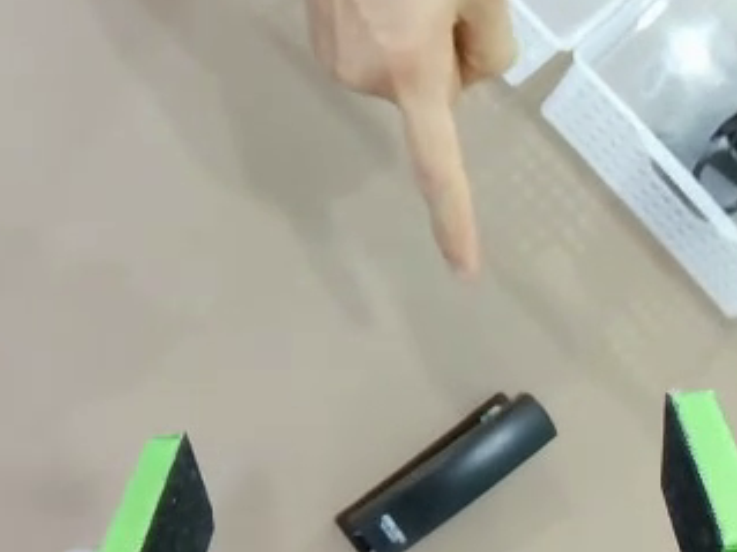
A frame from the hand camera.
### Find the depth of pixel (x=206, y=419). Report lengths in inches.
Estimated at 16.9 in.

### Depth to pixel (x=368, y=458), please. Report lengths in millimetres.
446 mm.

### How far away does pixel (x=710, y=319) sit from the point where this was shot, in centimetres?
Pixel (x=710, y=319) sits about 52.9 cm away.

